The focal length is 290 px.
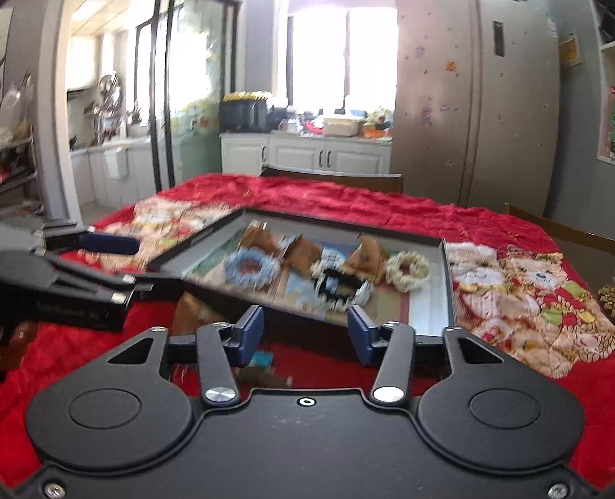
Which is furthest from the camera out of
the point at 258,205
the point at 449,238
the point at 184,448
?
the point at 258,205

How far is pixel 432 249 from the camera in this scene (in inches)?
14.78

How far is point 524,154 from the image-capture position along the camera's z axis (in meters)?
1.088

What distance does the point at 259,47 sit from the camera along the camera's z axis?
2113 millimetres

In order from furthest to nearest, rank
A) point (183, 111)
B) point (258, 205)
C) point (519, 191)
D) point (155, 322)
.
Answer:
1. point (183, 111)
2. point (519, 191)
3. point (258, 205)
4. point (155, 322)

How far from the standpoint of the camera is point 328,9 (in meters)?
1.835

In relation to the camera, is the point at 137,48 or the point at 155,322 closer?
the point at 155,322

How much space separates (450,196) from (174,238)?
1338mm

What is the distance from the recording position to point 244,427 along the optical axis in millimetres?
46

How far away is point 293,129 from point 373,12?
1232 millimetres

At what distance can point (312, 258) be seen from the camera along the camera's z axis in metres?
0.339

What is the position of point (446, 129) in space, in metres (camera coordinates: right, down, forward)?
(0.701, -0.558, 1.227)

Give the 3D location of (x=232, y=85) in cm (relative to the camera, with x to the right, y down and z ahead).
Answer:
(-66.4, -142.1, 226.6)

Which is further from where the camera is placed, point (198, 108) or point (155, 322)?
point (198, 108)

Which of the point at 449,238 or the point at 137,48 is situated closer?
the point at 449,238

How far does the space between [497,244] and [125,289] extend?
0.537 m

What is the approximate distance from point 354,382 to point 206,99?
8.017 feet

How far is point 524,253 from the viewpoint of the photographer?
404 millimetres

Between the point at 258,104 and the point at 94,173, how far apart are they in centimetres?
252.3

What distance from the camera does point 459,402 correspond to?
0.048 metres

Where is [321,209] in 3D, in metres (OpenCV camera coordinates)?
(0.031, -0.065, 0.570)

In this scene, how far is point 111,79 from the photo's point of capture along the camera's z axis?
2.745m

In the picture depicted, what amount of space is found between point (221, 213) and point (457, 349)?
52.6 centimetres
